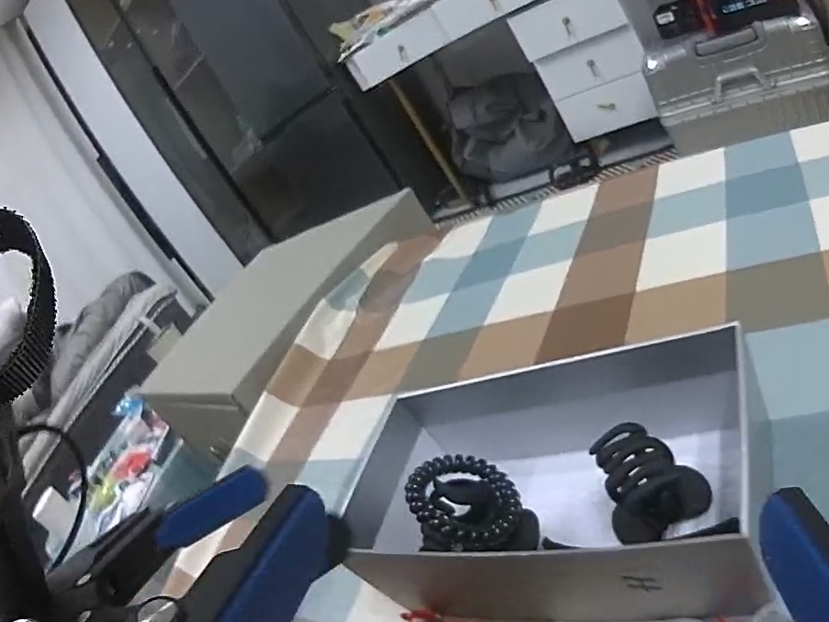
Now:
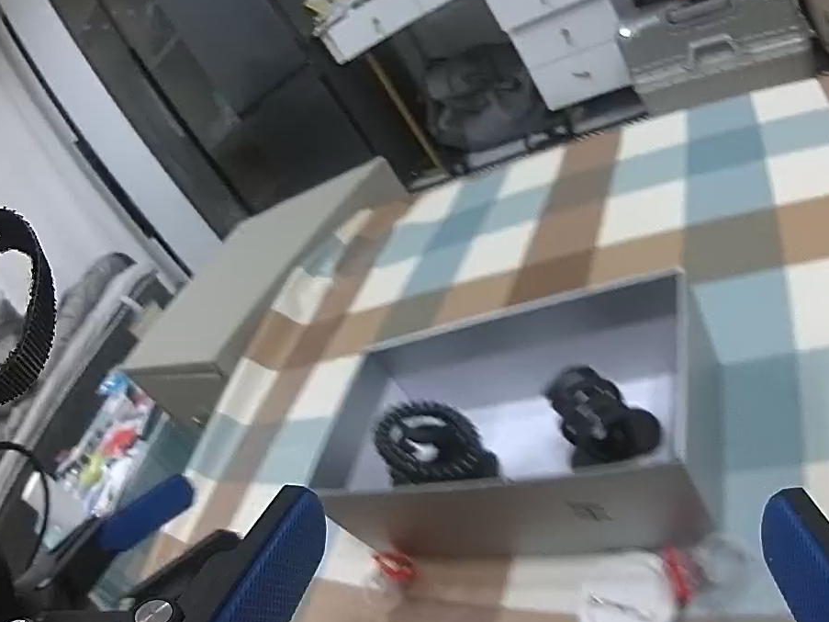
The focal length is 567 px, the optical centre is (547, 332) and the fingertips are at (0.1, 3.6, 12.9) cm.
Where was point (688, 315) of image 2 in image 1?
[744, 372]
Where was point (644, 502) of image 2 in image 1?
[698, 573]
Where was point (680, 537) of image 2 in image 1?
[733, 607]
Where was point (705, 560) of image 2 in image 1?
out of view
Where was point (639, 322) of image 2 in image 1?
[693, 378]
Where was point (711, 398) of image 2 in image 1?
[764, 459]
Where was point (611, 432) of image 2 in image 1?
[660, 493]
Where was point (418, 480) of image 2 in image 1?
[453, 543]
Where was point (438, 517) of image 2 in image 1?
[474, 581]
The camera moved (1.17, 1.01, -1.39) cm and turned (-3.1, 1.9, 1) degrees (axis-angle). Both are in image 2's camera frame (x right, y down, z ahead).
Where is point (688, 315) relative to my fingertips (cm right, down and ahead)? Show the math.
Same point in image 1: (744, 372)
Lens distortion: too large to triangulate
Estimated depth ≈ 21.0 cm
Right of the camera = (x − centre x) × depth / focal length = (688 − 547) × 21.0 / 567 = 5.2 cm
Down from the camera = (y − centre y) × depth / focal length = (315 − 332) × 21.0 / 567 = -0.6 cm
From the fingertips = (right, down, depth) − fingertips = (5.2, -0.6, 21.0) − (0.1, 3.6, 12.9) = (5.1, -4.2, 8.1) cm
Between the fingers? no
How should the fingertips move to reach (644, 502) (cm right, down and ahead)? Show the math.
Same point in image 1: (698, 573)
Lens distortion: too large to triangulate
Estimated depth ≈ 18.3 cm
Right of the camera ≈ 3.3 cm
Down from the camera ≈ 5.7 cm
From the fingertips = (right, down, depth) − fingertips = (3.3, 5.7, 18.3) − (0.1, 3.6, 12.9) = (3.2, 2.1, 5.4) cm
Between the fingers? no
